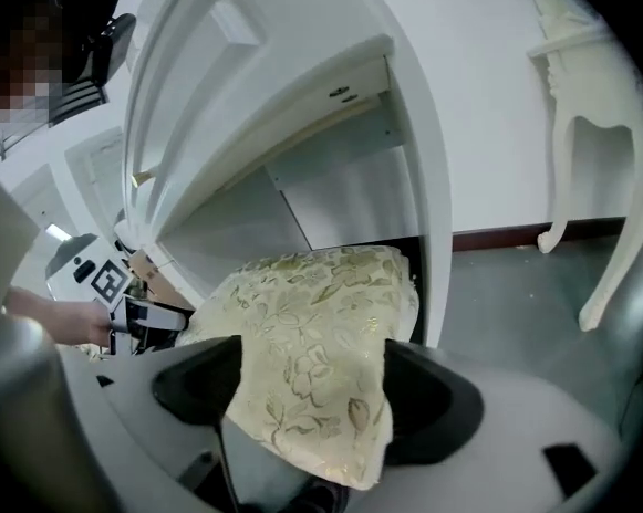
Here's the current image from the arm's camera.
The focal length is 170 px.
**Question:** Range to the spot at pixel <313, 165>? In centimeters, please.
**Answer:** 64.5 centimeters.

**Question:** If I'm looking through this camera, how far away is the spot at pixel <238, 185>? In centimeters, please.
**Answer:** 61.2 centimeters.

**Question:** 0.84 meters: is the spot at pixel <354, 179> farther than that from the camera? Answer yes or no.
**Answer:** No.

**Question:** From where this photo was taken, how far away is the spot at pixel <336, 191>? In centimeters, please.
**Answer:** 70.3 centimeters.

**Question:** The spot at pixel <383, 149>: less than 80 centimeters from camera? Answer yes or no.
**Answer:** Yes.

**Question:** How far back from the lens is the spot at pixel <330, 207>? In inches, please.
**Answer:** 30.3 inches.

